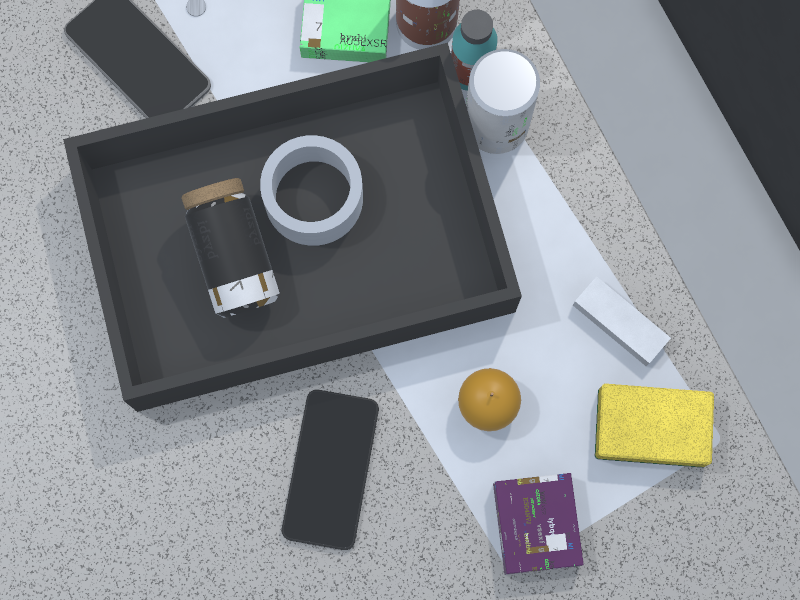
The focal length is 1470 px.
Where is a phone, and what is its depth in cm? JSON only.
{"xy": [330, 470], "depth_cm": 140.5}
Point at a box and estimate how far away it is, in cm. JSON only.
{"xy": [538, 523], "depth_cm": 137.4}
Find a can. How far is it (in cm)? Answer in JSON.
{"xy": [502, 99], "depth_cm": 136.4}
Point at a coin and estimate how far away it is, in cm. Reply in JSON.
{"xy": [196, 7], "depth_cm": 151.1}
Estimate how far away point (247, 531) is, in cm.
140.0
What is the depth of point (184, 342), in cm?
143.6
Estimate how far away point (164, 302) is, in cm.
144.4
